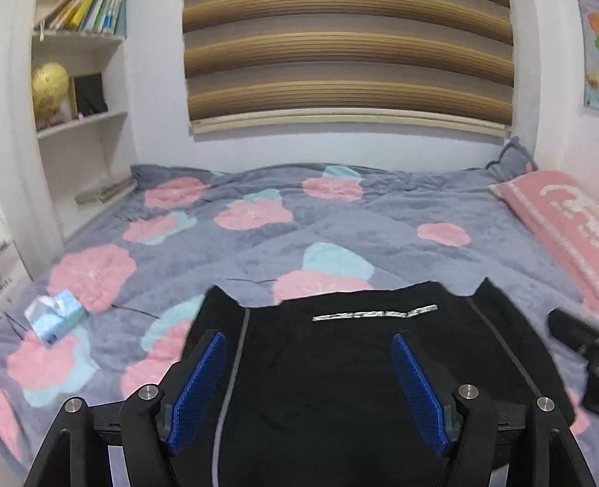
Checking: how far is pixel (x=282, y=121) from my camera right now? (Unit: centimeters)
roughly 102.6 cm
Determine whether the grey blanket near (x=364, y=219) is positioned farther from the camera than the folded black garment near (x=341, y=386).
yes
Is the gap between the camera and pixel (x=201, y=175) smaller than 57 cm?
no
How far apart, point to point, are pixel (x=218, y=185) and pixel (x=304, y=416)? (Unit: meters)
roughly 0.983 m
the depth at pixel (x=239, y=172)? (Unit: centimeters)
roughly 114.0 cm
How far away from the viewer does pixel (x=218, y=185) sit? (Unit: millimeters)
roughly 1091 mm
